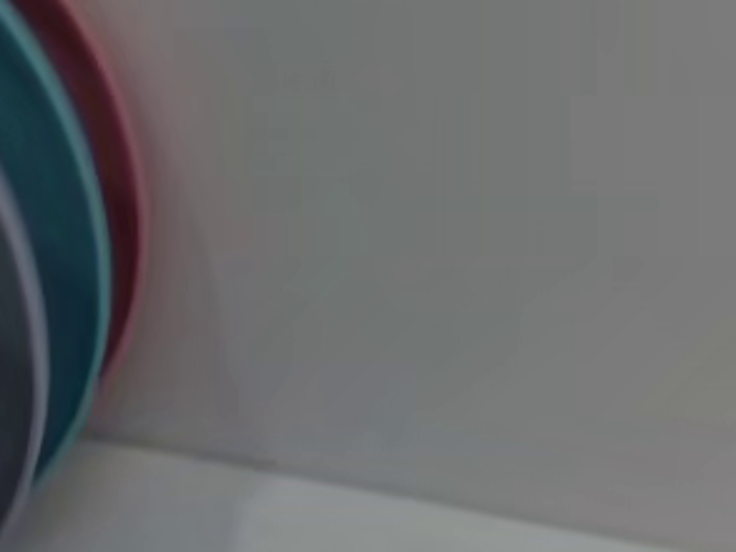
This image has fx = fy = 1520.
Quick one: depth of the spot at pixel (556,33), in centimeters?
That's 33.8 centimeters.
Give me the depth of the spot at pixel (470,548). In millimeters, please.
The camera is 390 millimeters from the spot at pixel (470,548).
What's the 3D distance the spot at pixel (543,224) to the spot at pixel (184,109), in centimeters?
That's roughly 9.1 centimeters.
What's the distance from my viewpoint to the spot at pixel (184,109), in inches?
Roughly 14.5 inches from the viewpoint.
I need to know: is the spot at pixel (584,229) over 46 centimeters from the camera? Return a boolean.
False
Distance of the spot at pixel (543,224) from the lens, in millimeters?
That's 362 millimeters.
